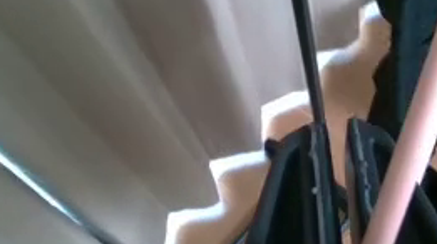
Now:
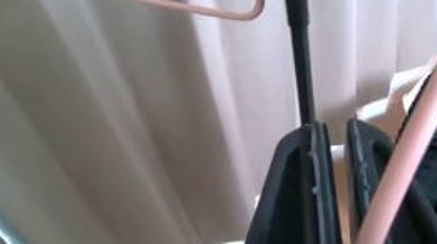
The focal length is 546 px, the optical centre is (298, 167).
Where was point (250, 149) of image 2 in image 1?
[252, 66]
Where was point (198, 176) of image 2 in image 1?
[197, 91]
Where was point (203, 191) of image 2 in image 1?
[204, 105]
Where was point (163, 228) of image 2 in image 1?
[167, 145]
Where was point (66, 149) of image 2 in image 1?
[58, 74]
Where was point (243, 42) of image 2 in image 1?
out of view
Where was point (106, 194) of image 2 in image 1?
[105, 116]
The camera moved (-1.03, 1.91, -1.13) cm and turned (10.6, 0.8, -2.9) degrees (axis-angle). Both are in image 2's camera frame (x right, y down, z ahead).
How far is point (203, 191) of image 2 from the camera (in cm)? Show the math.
Same point in image 1: (204, 105)
Lens distortion: small
Without the rotation = (204, 105) rotated by (-10.6, -0.8, 2.9) degrees = (197, 201)
Disparity in y = 201 - 191 = 10 px
Pixels from centre = 201 - 167 = 34 px
Depth = (focal length * move down - pixels from centre * move ahead) / disparity = (546 * 1.91 - 34 * (-1.13)) / 10 = (1042.86 - (-38.42)) / 10 = 1081.28 / 10 = 108.1 cm
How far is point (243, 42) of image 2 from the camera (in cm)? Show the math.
Same point in image 1: out of view, so can't triangulate
Estimated depth ≈ 93.3 cm
